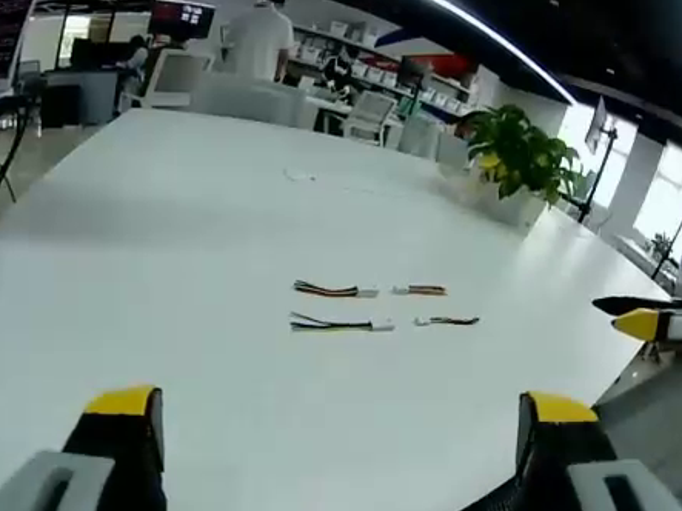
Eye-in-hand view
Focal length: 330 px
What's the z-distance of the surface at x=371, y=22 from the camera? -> It's 480.2 centimeters away.
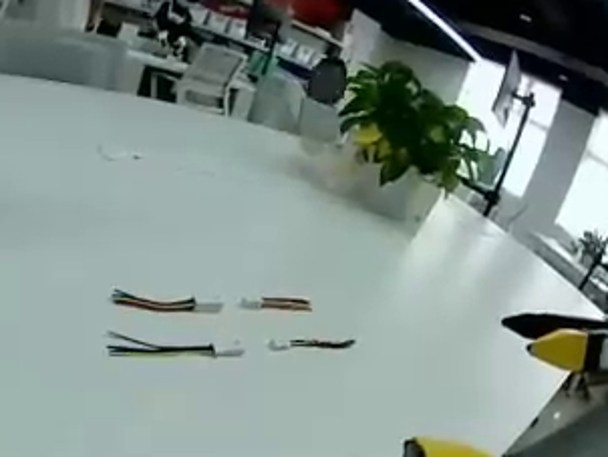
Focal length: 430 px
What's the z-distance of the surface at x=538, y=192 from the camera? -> It's 514.9 centimeters away.
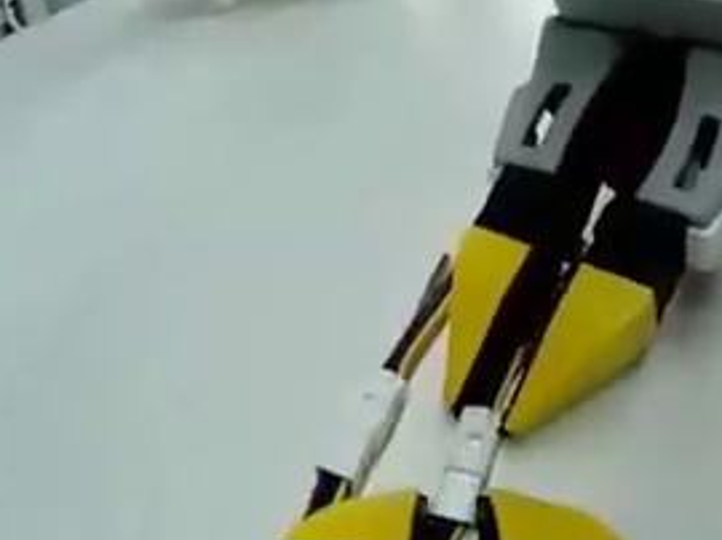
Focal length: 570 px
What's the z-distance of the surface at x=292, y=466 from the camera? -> It's 14.5 centimeters away.
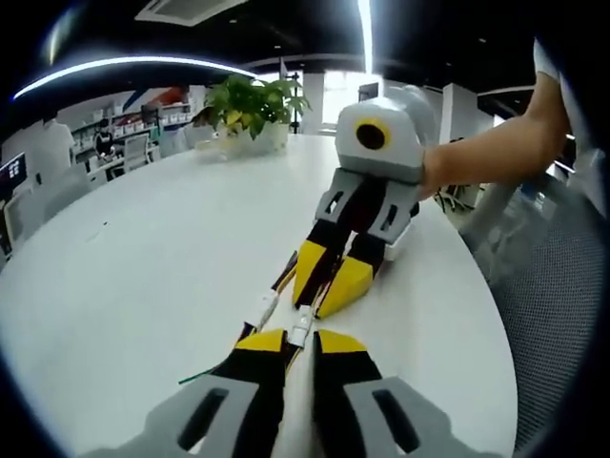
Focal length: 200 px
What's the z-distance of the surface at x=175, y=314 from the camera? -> It's 12.8 centimeters away.
